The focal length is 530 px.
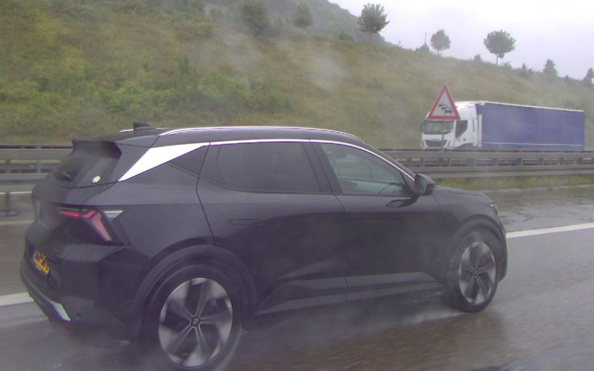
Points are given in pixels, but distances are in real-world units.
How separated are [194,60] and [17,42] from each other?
14974 millimetres

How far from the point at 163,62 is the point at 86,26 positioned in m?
9.40

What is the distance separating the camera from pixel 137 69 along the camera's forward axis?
131 ft

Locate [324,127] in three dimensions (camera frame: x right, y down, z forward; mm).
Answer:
(2142, -4662, 44534)

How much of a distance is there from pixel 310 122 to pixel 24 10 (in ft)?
94.0

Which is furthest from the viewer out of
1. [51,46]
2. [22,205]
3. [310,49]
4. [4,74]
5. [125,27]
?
[310,49]

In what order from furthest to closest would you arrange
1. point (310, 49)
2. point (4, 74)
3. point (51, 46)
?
point (310, 49), point (51, 46), point (4, 74)

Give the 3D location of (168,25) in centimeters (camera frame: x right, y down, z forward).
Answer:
(-1437, -1709, 5711)

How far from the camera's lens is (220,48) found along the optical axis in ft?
184

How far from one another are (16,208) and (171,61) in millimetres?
46791

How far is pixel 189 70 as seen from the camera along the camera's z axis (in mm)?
44283

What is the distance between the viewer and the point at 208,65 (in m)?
47.7

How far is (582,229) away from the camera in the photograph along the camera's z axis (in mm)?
10057

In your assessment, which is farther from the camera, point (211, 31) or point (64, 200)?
point (211, 31)

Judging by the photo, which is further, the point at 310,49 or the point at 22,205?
the point at 310,49

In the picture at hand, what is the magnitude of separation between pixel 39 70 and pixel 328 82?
101 feet

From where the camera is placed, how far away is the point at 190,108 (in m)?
38.8

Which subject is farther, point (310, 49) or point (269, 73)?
point (310, 49)

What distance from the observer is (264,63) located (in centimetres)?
5630

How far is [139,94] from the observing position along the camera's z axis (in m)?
36.9

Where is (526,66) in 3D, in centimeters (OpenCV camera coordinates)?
(622, -319, 1553)

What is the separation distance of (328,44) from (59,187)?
238ft

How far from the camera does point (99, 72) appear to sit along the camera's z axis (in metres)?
39.8
